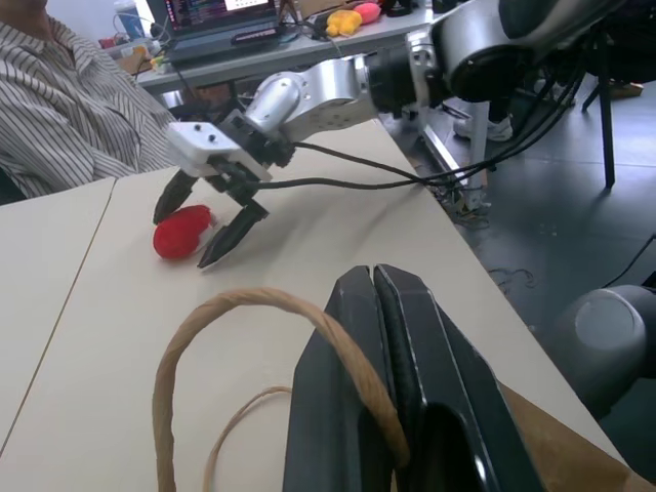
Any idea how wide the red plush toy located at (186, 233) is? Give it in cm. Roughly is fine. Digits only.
4

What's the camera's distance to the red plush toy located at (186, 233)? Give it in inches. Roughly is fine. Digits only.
16

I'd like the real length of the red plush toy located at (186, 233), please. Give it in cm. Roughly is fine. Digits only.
7

